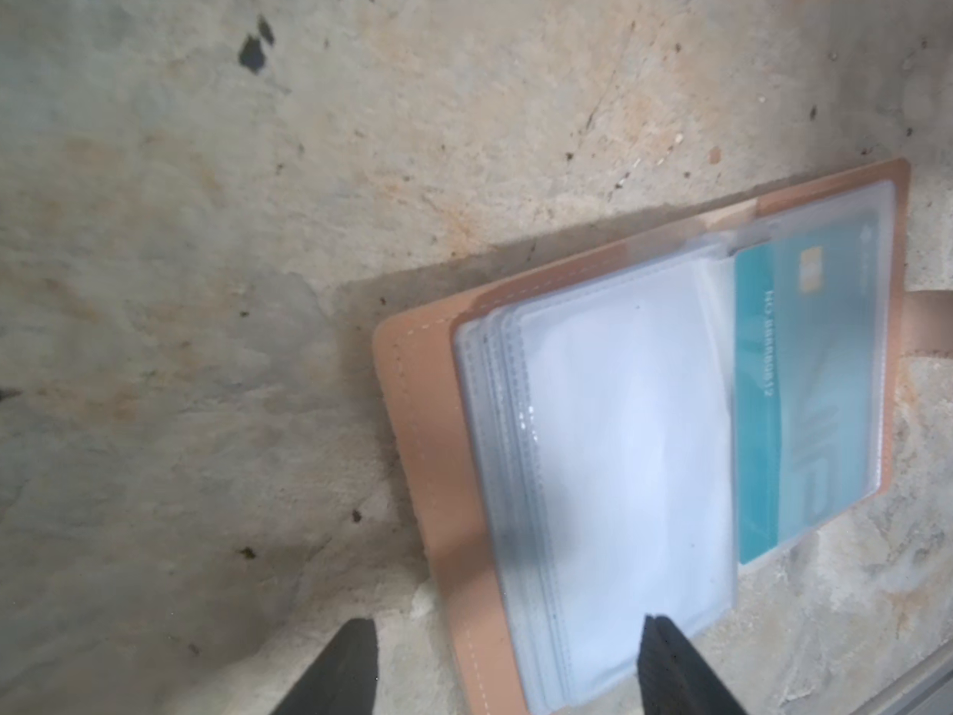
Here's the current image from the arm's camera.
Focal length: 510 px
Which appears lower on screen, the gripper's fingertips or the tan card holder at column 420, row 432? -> the gripper's fingertips
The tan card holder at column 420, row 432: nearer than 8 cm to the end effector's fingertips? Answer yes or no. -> yes
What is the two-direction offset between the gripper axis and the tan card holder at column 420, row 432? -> left 1.7 cm and up 2.5 cm
